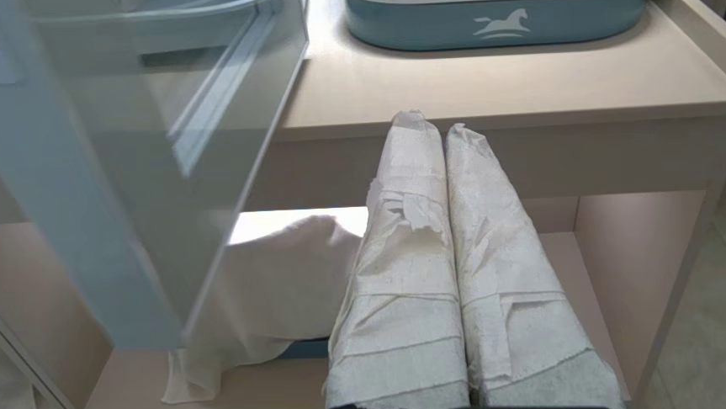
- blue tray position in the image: (493, 26)
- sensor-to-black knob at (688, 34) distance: not found
